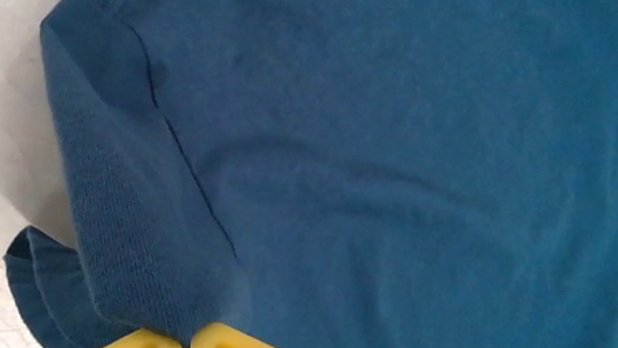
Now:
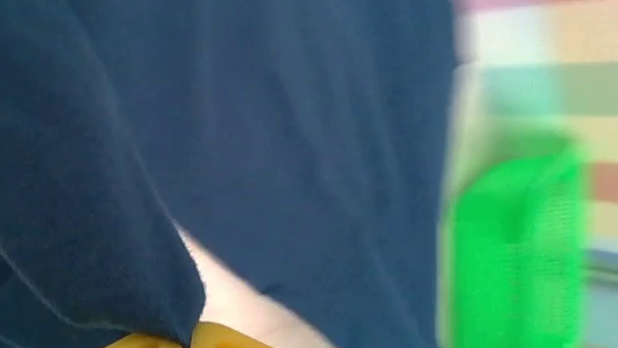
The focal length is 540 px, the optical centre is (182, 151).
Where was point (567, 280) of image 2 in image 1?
out of view
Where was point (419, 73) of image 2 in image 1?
out of view
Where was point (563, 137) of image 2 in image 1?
out of view
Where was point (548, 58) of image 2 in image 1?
out of view
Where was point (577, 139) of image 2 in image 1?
out of view
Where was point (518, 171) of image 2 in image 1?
out of view
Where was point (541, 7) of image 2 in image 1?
out of view
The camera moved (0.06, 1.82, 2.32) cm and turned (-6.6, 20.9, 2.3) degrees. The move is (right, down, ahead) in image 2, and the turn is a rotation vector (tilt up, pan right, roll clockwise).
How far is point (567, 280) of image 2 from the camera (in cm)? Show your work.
Match in image 1: out of view, so can't triangulate
Estimated depth ≈ 78.0 cm
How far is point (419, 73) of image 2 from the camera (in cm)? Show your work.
Match in image 1: out of view, so can't triangulate
Estimated depth ≈ 52.5 cm
